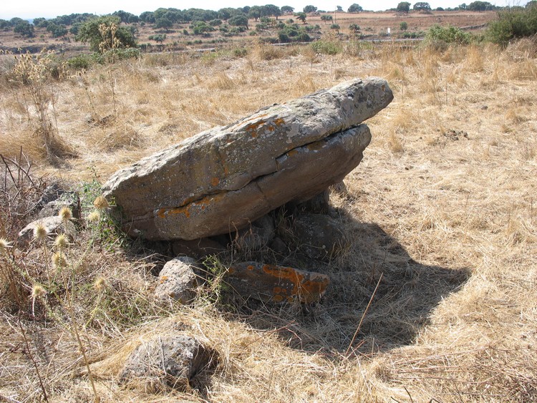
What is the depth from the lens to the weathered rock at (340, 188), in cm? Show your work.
Edge pixels: (340, 180), (348, 196)
True size across the view ≈ 23.1 cm
Size in the image = √((348 − 340)² + (196 − 180)²) = 18 px
Focal length ≈ 430 px
Distance from the camera = focal length × true size / size in the image = 430 × 23.1 / 18 = 551.8 cm
